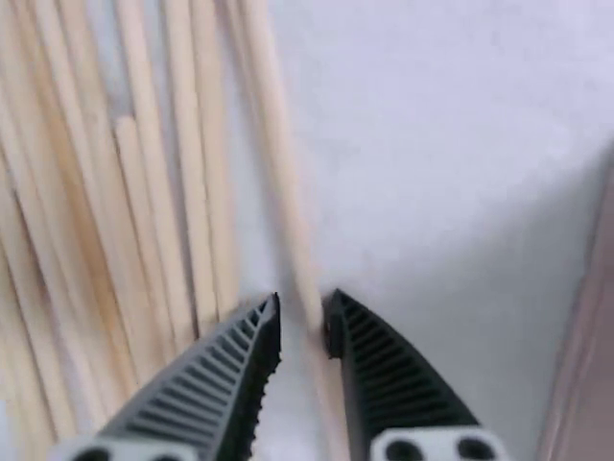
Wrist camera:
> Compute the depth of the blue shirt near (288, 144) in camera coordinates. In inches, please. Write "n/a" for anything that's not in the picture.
n/a
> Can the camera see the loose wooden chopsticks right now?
Yes.
